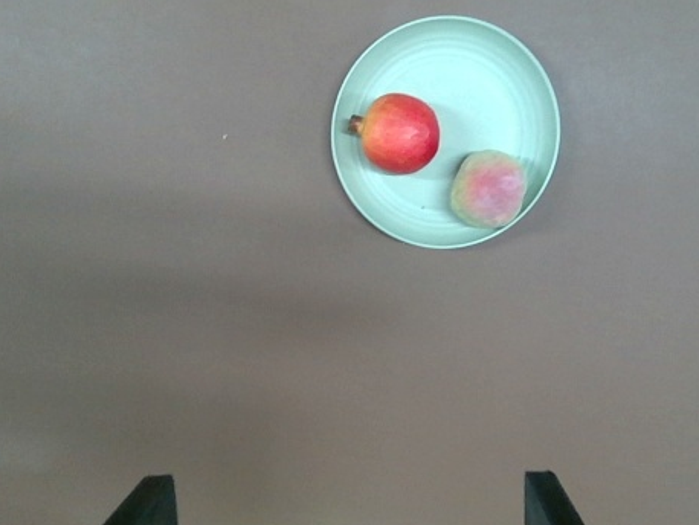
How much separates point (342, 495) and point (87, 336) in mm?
353

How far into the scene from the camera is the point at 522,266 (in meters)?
0.616

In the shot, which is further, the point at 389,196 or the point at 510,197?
the point at 389,196

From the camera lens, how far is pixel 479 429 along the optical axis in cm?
65.8

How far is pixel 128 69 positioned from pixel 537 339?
0.523 m

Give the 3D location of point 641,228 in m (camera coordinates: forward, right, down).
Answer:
(0.589, 0.302, -0.036)

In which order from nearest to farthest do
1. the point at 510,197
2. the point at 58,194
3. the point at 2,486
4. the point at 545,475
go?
1. the point at 545,475
2. the point at 510,197
3. the point at 58,194
4. the point at 2,486

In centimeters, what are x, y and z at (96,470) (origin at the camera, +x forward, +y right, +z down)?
(74.4, -31.1, 25.7)

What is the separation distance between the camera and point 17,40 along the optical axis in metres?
0.651

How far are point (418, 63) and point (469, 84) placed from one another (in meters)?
0.055

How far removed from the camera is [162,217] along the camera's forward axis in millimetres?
666

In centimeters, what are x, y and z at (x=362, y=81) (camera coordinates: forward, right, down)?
(59.5, 1.4, -18.2)

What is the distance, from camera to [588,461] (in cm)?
64.6

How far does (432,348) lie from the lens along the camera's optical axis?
2.127ft

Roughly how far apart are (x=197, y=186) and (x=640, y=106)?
1.529 feet

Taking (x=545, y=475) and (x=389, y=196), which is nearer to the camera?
(x=545, y=475)

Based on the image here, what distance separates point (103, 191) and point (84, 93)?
4.13 inches

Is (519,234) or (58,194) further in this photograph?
(58,194)

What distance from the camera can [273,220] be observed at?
2.125ft

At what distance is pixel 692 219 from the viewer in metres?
0.579

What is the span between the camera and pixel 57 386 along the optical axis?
729 millimetres

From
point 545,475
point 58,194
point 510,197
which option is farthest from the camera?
point 58,194

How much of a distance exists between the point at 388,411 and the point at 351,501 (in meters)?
0.126
